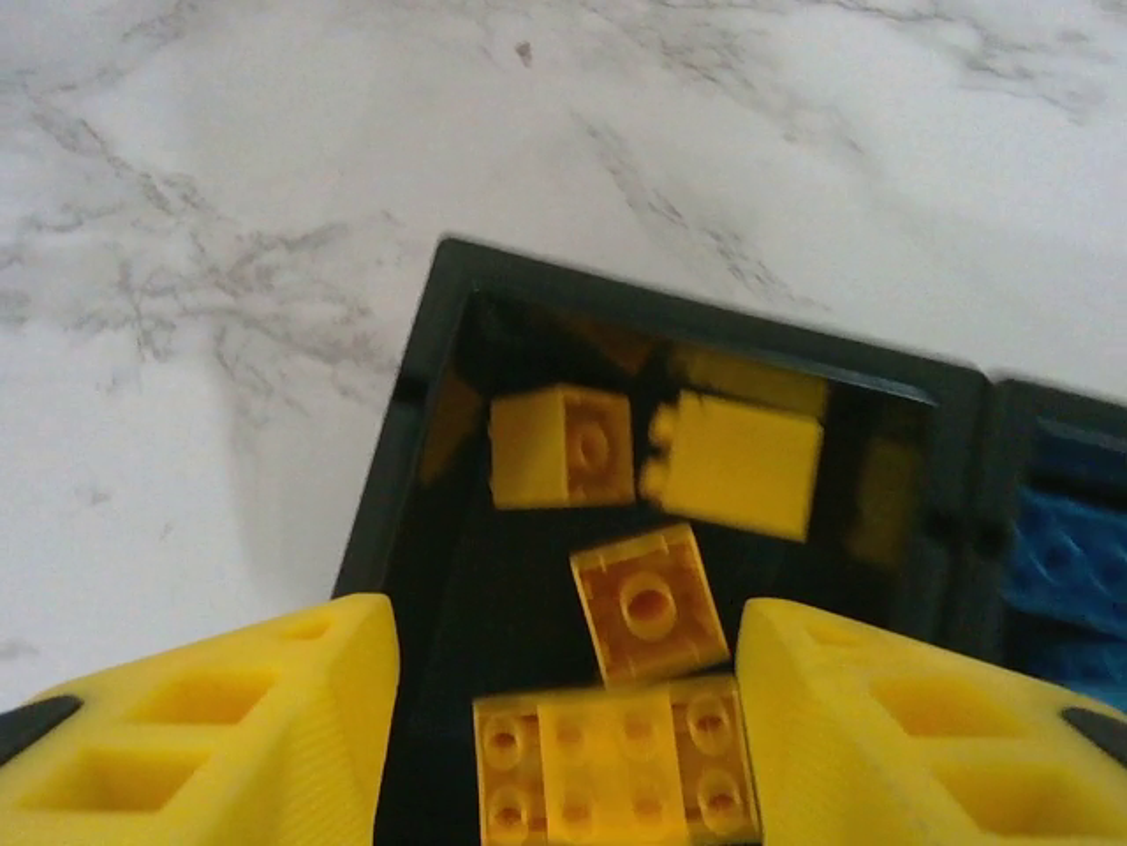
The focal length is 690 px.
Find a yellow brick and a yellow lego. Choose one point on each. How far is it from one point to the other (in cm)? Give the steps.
Yellow brick: pixel (560, 439), depth ~ 18.8 cm
Yellow lego: pixel (643, 586), depth ~ 17.2 cm
Difference across the image ~ 4.2 cm
Depth difference = 18.8 - 17.2 = 1.6 cm
Straight-line distance = sqrt(difference across the image**2 + depth difference**2) = sqrt(4.2**2 + 1.6**2) = 4.5 cm
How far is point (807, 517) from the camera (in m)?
0.184
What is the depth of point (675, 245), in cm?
23.0
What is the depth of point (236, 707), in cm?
7.2
